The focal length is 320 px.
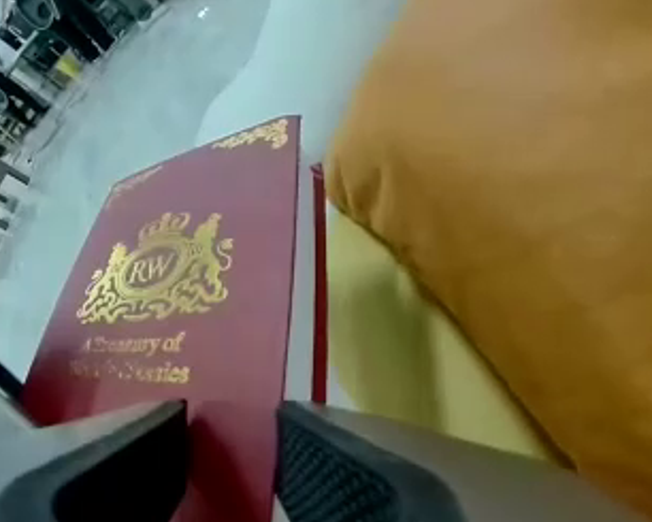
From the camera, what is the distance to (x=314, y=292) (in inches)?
5.08

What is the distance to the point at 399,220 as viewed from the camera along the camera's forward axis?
0.214 meters

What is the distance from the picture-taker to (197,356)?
11.0cm

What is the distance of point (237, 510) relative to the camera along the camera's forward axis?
0.301 feet

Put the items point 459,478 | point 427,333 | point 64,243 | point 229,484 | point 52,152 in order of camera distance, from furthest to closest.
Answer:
point 52,152
point 64,243
point 427,333
point 229,484
point 459,478

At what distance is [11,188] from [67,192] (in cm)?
104.8

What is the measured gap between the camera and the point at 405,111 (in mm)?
185

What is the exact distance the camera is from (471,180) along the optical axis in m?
0.153

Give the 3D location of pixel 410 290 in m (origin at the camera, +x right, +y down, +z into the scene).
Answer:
(0.064, 0.022, 0.250)

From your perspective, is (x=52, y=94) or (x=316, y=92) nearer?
(x=316, y=92)

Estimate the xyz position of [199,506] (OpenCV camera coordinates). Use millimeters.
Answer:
(-39, 88, 93)

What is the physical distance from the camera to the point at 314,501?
83mm

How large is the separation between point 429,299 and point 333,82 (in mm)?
232

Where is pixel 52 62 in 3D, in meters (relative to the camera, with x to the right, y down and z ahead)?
(-3.063, -2.375, 2.464)

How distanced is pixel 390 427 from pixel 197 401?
0.213 ft

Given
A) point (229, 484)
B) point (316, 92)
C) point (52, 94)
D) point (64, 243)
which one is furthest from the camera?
point (52, 94)

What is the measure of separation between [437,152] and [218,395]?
0.156 m

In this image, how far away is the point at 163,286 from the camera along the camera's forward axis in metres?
0.125

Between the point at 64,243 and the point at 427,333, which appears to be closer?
the point at 427,333

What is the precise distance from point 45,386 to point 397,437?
0.506 ft

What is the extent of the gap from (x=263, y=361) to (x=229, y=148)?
0.356 feet

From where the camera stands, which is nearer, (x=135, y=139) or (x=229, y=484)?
(x=229, y=484)

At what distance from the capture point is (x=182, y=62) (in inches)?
47.00
